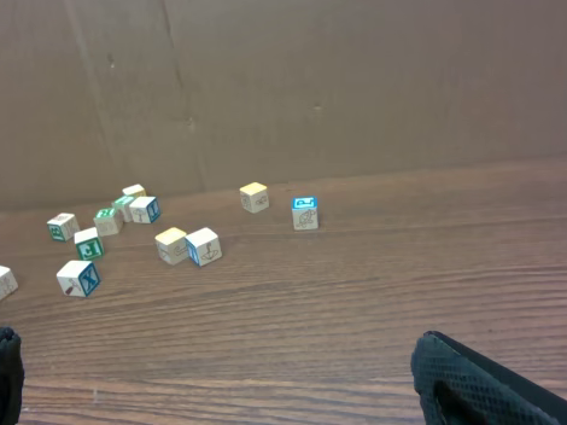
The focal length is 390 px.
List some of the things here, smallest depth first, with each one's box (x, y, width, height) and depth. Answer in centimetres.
blue and white block: [57, 261, 44, 36], 43.0 cm
white letter cube: [186, 228, 36, 39], 44.9 cm
white letter cube: [156, 227, 32, 37], 46.4 cm
blue and white block: [292, 197, 26, 34], 47.9 cm
wooden alphabet block: [75, 227, 29, 34], 50.8 cm
wooden alphabet block: [240, 182, 29, 32], 54.5 cm
wooden alphabet block: [94, 208, 29, 29], 56.2 cm
wooden alphabet block: [47, 212, 33, 29], 56.7 cm
blue and white block: [129, 197, 31, 26], 57.2 cm
white letter cube: [112, 196, 23, 26], 58.6 cm

